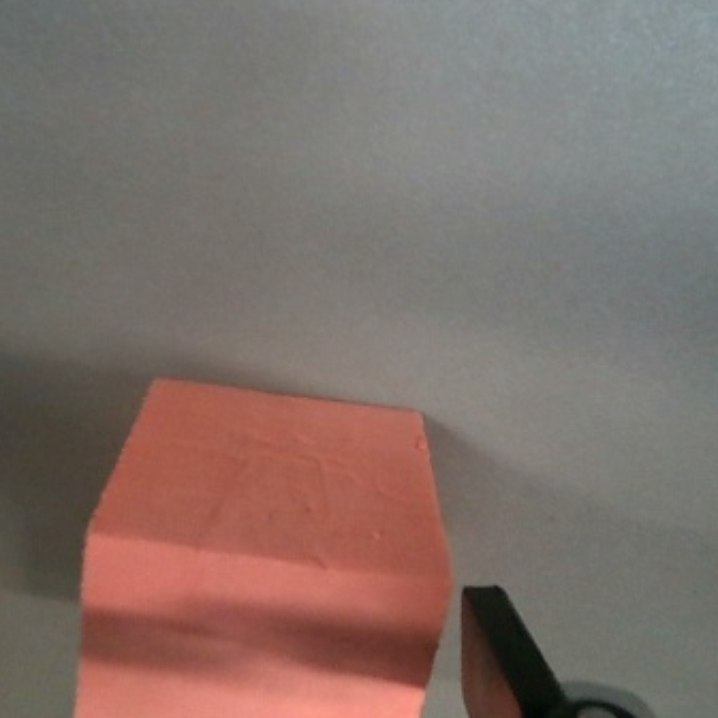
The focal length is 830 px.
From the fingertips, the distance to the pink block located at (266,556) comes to 32 millimeters.
